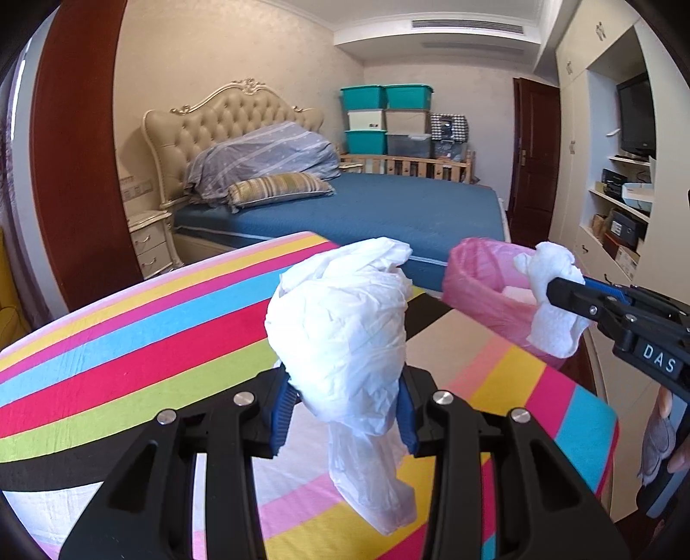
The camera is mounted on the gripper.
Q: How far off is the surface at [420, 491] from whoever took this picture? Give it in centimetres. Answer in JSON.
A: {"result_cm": 13}
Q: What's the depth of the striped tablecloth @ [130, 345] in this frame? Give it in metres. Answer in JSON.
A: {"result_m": 0.24}
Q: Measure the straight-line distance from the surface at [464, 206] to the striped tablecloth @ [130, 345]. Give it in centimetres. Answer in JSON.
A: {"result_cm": 142}
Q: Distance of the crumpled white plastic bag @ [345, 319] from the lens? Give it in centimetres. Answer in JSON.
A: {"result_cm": 9}
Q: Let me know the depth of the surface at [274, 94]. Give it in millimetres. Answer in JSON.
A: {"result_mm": 2032}
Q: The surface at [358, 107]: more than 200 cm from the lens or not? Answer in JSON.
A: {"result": true}
